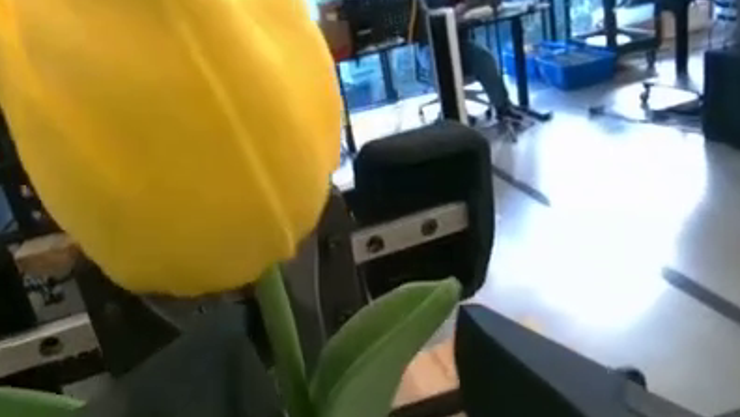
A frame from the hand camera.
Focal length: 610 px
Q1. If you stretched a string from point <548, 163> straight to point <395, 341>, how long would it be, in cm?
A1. Approx. 388.4 cm.

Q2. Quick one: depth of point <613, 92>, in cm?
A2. Approx. 489.4 cm.

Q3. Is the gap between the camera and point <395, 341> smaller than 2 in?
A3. No.

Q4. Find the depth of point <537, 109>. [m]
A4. Approx. 4.923 m.

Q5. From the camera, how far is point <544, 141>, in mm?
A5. Approx. 4234 mm.

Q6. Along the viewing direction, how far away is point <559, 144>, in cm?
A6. Approx. 409.3 cm.

